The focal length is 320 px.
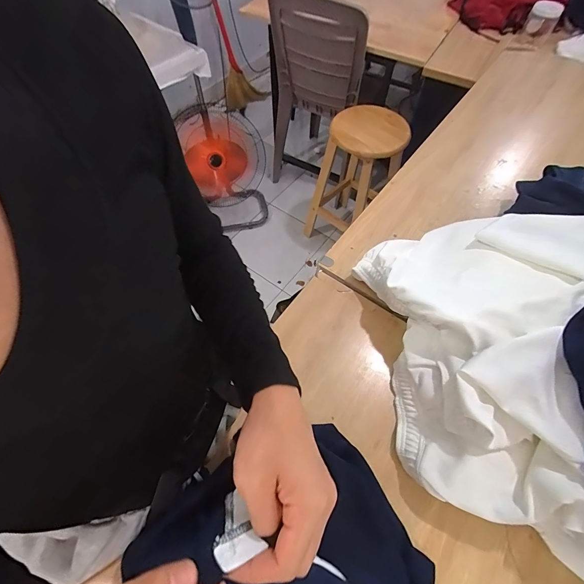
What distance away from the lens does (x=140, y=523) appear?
0.391m

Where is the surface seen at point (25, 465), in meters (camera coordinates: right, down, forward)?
(-0.247, 0.161, 0.300)

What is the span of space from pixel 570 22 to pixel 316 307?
5.998ft

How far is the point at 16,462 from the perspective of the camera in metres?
0.298

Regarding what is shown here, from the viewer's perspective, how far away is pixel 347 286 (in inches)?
24.78

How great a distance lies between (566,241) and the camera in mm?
502

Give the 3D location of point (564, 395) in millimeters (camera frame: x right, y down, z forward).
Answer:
(336, 128, 398)

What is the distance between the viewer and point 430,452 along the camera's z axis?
1.421 feet

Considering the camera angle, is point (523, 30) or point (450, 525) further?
point (523, 30)

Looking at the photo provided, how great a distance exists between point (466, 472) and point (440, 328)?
194mm

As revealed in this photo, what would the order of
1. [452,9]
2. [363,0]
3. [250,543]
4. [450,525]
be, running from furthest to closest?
[363,0] > [452,9] > [450,525] > [250,543]

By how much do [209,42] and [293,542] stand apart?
281.2cm

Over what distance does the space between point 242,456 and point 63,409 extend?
209mm

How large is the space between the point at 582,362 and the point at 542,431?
107mm

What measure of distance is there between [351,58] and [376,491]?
4.934 ft

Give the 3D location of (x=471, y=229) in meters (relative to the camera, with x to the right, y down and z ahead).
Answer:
(0.337, -0.118, 0.604)

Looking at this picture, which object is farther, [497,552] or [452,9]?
[452,9]

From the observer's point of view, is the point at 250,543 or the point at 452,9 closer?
the point at 250,543

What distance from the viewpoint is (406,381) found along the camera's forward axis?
504 millimetres

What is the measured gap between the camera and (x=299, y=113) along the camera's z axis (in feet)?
8.410

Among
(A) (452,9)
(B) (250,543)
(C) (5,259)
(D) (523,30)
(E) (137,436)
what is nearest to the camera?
(C) (5,259)

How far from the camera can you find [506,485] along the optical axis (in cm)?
40.1

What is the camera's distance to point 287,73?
1.589 meters
